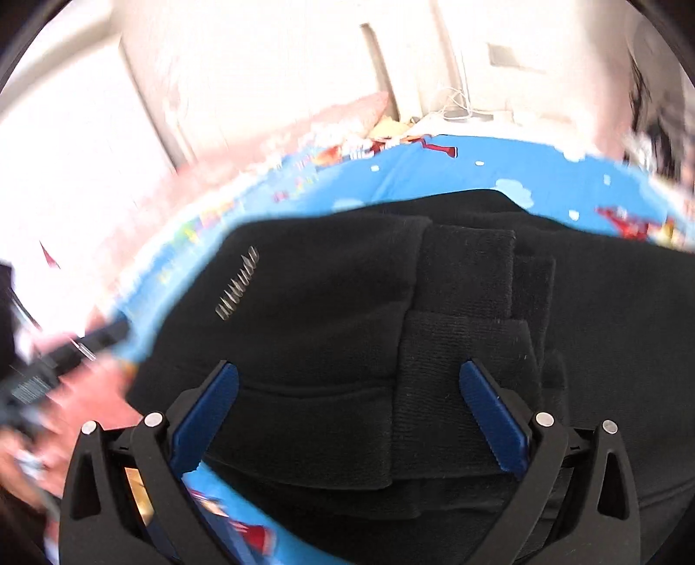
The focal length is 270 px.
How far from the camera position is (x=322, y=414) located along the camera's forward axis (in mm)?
122

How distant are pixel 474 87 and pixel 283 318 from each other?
897 millimetres

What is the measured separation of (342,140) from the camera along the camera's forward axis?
583mm

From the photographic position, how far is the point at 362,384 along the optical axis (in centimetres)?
12.7

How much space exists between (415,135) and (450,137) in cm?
7.0

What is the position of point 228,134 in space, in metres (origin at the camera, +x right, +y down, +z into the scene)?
(-0.663, -0.843, 1.179)

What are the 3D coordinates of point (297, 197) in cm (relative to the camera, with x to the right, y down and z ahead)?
(-8.2, -14.1, 39.7)

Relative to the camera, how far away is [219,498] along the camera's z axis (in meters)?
0.130

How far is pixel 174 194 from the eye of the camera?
0.985 m

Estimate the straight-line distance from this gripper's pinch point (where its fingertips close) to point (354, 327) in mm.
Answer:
23

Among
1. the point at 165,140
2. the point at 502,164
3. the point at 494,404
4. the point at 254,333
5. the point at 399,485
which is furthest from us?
the point at 165,140

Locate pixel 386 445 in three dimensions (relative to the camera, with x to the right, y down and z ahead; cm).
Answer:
(1.6, 7.0, 10.3)

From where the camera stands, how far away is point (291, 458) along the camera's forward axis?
10.9 centimetres

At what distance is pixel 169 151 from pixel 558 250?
2.519 m

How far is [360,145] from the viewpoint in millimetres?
493

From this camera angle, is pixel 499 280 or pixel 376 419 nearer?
pixel 376 419

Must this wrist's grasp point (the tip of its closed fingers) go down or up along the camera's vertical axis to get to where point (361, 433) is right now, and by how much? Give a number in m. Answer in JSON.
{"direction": "down", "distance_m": 0.030}

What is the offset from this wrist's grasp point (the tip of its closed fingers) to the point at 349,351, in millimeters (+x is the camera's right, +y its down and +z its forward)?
(-1, -3, 8)

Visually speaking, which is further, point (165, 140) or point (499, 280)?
point (165, 140)

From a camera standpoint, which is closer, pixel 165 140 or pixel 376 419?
pixel 376 419

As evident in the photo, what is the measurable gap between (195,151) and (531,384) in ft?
6.483

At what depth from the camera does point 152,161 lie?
5.352ft

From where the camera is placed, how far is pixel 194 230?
0.497 meters

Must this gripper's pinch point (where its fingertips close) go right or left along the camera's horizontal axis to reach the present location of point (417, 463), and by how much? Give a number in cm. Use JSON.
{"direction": "right", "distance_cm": 2.8}

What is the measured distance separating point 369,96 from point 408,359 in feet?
2.883

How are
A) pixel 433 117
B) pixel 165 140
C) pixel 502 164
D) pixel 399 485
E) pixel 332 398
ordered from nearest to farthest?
pixel 399 485
pixel 332 398
pixel 502 164
pixel 433 117
pixel 165 140

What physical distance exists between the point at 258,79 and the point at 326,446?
128.4cm
